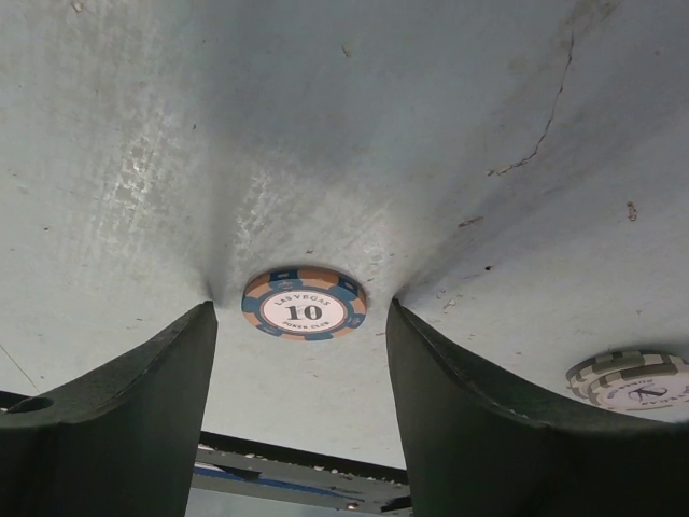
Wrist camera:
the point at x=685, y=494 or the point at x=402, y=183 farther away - The point at x=402, y=183
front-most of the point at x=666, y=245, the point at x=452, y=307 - The point at x=666, y=245
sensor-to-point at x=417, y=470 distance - 0.11 m
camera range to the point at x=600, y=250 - 0.13 m
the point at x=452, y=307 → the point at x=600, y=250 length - 0.04 m
